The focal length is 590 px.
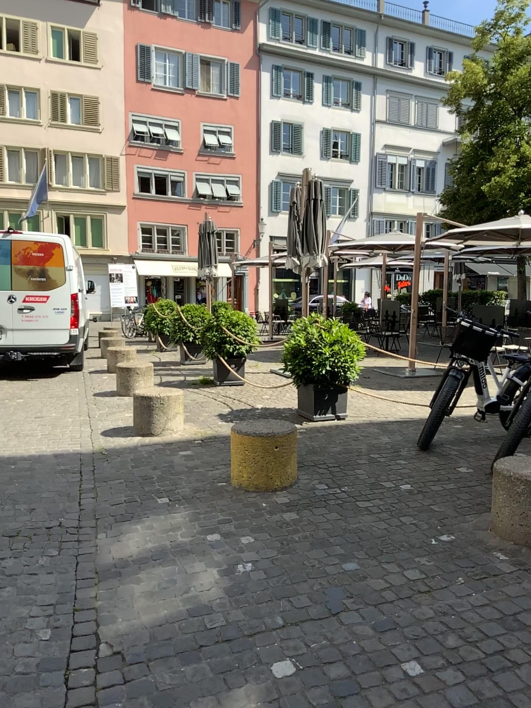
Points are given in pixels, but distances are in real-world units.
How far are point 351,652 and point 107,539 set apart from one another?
5.32 feet

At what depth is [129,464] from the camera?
4746 mm

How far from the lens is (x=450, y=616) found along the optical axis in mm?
2572

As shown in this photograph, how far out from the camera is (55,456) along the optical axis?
490 centimetres

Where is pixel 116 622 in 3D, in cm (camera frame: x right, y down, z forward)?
(-65, 117, 254)

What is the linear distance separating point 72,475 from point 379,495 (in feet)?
7.48

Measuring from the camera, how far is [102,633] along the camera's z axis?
2.46 metres

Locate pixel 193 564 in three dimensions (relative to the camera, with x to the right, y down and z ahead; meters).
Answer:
(-0.38, 1.10, 3.07)

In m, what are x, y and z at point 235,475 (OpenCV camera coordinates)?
(-0.23, 0.90, 4.27)

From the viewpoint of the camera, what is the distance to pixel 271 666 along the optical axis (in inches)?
88.6

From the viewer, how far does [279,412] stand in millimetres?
4703

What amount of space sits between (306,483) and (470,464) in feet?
4.62

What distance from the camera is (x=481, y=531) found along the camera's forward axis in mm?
3484

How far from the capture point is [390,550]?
322 centimetres

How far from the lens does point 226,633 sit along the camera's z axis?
97.1 inches

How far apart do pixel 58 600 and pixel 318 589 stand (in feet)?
3.97
